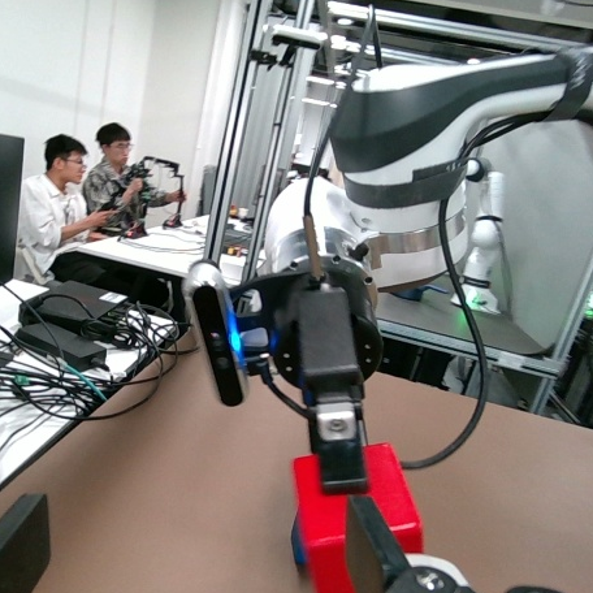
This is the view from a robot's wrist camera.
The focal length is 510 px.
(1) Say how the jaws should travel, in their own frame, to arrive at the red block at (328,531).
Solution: right 6.9 centimetres / down 7.9 centimetres / forward 13.0 centimetres
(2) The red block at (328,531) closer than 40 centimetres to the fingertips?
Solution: yes
